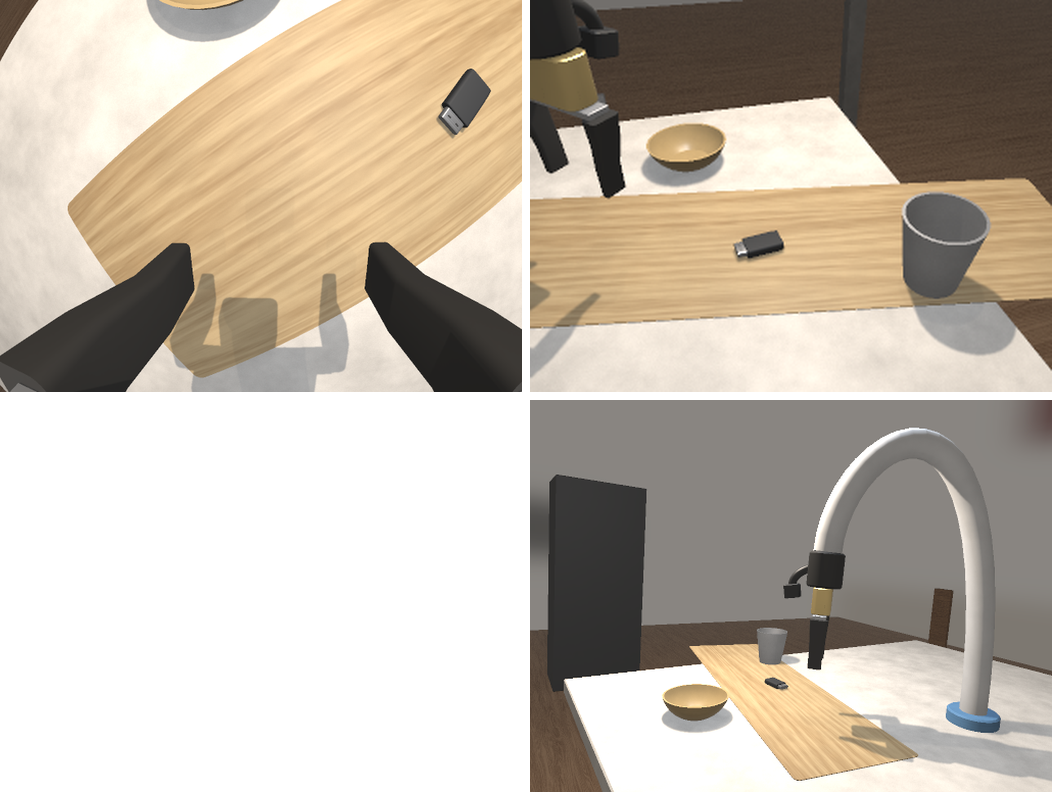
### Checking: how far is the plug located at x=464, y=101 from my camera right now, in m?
0.169

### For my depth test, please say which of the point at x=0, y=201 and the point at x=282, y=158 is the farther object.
point at x=0, y=201

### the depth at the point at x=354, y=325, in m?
0.219

